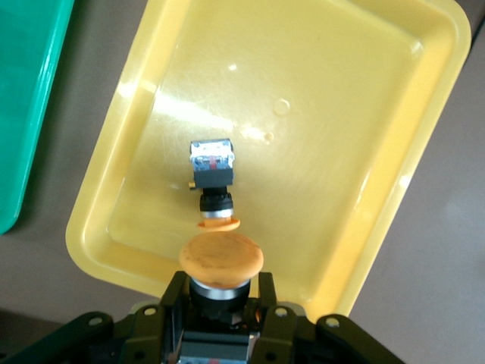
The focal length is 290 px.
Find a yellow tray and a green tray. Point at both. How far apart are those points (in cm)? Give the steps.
Yellow tray: at (327, 91), depth ≈ 27.6 cm
Green tray: at (32, 24), depth ≈ 23.9 cm
Difference in the image plane ≈ 25.6 cm
Depth difference = 27.6 - 23.9 = 3.7 cm
Straight-line distance = √(difference in the image plane² + depth difference²) = √(25.6² + 3.7²) = 25.9 cm
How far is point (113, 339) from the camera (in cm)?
10.7
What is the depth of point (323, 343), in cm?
10.4
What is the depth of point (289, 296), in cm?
30.0
